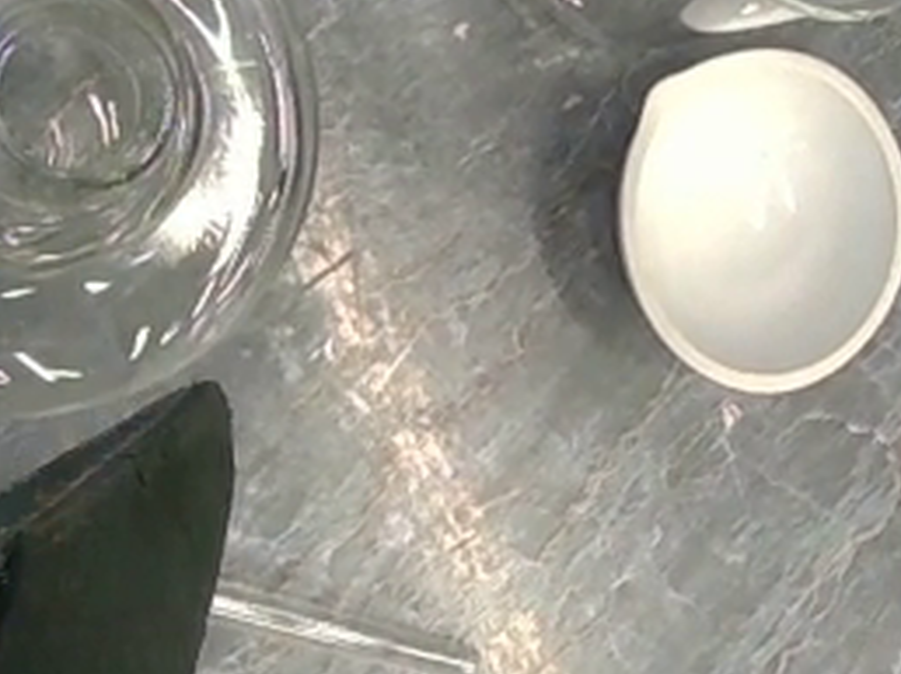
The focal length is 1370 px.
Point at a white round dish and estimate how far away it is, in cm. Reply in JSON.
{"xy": [766, 179], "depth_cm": 27.1}
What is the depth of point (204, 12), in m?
0.183
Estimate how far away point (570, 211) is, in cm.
26.7
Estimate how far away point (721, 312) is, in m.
0.264
